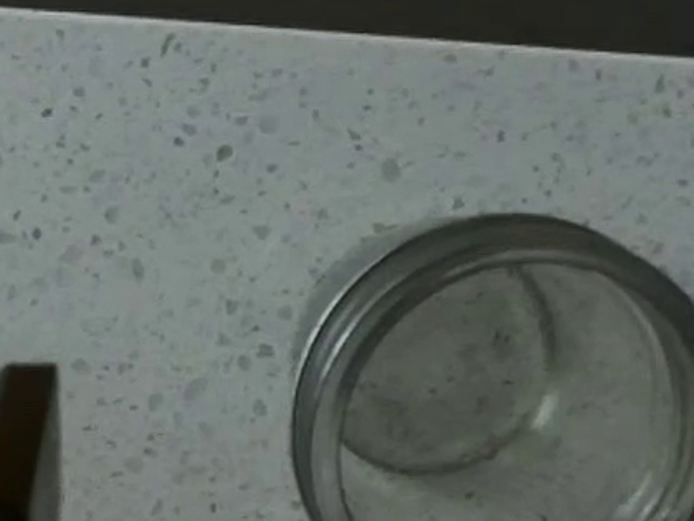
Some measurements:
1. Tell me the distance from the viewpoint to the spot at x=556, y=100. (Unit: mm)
307 mm
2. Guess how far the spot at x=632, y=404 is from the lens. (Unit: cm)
32.0 cm
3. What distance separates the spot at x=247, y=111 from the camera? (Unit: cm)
29.2 cm
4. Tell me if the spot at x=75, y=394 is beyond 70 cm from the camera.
no
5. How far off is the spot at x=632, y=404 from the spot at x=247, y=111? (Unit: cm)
12.2 cm
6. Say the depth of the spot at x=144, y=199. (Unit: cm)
29.1 cm
